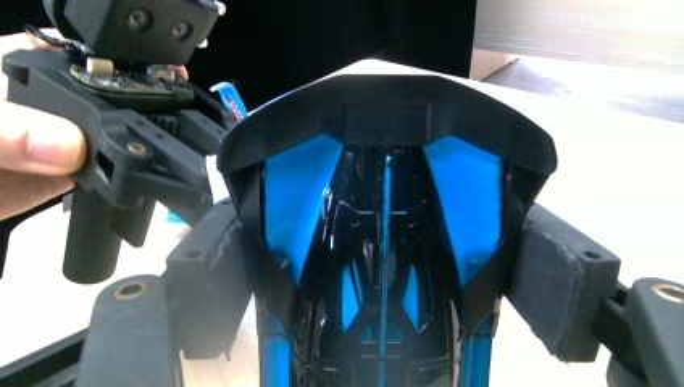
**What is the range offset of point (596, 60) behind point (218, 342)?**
1.376 m.

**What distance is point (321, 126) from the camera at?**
0.063 m.

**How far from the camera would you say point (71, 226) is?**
0.166 m.

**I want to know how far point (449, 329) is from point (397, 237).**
0.024 m.

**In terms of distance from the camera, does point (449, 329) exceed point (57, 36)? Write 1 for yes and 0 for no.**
0

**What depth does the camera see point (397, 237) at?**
0.072 m.

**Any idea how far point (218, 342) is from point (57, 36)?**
0.151 m.

